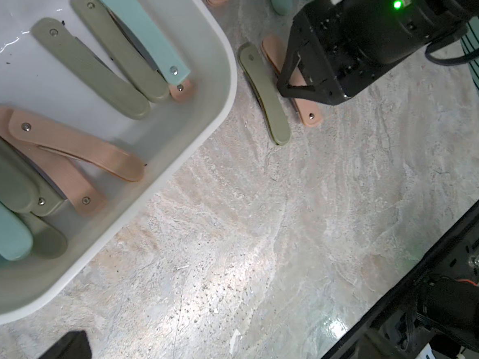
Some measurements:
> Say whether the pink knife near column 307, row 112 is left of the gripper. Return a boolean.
false
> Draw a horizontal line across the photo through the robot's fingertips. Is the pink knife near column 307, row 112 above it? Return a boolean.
true
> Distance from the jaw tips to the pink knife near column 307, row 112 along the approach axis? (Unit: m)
0.248
